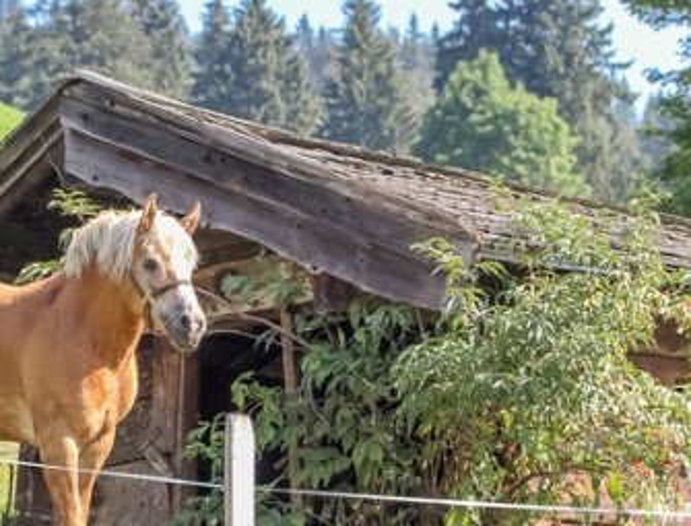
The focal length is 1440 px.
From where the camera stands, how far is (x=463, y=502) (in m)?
7.37

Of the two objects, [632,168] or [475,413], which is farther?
[632,168]

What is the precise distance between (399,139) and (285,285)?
6788cm

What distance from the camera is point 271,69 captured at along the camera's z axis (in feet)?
255

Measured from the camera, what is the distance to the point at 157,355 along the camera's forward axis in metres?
10.1

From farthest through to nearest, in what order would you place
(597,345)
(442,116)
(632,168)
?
(632,168)
(442,116)
(597,345)

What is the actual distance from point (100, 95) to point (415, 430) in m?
3.24

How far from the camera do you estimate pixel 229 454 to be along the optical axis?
20.4 feet

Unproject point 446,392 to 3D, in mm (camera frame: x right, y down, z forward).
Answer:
(524, 675, 7502)

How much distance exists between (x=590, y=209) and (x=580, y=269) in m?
3.75

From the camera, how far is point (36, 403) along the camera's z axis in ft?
25.3

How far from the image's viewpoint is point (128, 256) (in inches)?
295

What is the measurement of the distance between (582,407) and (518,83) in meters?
58.8

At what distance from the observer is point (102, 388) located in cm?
765

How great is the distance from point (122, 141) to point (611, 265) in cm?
342

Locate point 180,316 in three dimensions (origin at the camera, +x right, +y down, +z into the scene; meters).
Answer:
(-0.82, 0.27, 7.16)

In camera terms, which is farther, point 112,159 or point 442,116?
point 442,116

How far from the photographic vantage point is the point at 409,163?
11.4 meters

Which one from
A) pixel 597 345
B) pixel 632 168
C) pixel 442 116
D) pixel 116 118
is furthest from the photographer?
pixel 632 168

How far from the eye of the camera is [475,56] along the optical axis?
244 ft

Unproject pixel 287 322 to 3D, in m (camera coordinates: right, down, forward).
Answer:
(-0.35, 0.37, 8.81)

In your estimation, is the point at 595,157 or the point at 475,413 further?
the point at 595,157

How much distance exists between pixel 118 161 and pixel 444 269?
9.64ft
